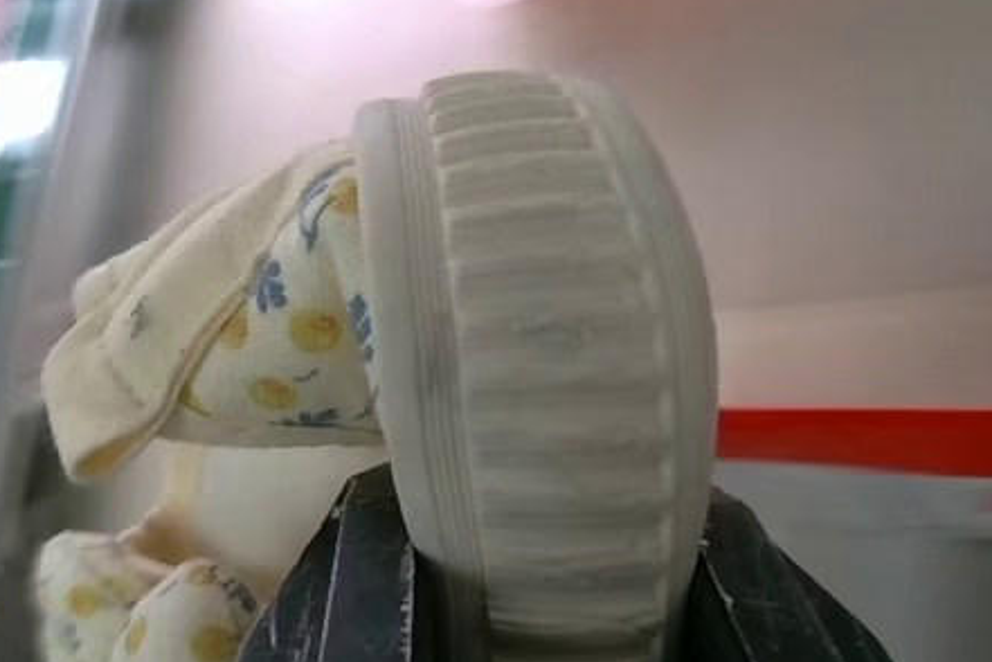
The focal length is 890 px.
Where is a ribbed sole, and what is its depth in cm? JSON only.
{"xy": [540, 287], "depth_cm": 6.6}
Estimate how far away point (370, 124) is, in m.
0.078
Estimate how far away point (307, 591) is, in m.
0.067
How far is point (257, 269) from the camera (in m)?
0.092
